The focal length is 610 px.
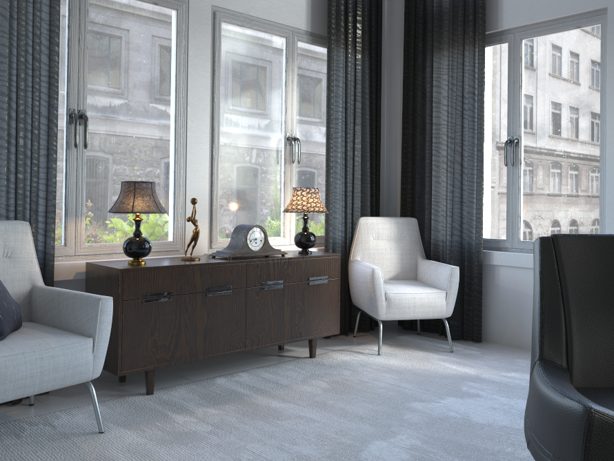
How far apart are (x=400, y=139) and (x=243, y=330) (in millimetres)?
2128

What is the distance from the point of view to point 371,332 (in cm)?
437

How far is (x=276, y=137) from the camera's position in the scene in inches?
157

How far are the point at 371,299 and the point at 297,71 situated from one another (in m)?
1.60

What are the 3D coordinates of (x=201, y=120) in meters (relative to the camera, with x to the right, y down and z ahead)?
(-0.62, -0.65, 3.58)

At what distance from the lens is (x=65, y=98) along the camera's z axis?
3063 mm

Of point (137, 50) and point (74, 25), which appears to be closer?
point (74, 25)

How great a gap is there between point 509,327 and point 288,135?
1915mm

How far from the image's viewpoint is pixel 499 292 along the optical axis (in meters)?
4.05

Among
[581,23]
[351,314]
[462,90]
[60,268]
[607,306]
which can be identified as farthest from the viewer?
[351,314]

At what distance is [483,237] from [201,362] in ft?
6.74

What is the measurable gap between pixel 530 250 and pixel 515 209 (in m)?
0.28

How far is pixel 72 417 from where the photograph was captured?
8.62 ft

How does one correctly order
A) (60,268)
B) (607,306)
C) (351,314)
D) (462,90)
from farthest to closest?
(351,314), (462,90), (60,268), (607,306)

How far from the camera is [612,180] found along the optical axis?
348 cm

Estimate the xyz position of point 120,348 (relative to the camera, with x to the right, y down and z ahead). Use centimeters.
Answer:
(-83, 52, 279)

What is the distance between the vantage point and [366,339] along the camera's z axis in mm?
4175

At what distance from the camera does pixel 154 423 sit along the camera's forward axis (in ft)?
8.43

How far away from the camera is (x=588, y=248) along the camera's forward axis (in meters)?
2.12

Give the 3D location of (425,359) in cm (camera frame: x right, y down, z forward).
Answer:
(70, 76, 364)

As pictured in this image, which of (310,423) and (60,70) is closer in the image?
(310,423)

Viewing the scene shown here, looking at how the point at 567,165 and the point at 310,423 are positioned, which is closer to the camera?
the point at 310,423

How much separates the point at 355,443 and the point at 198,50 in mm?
2352
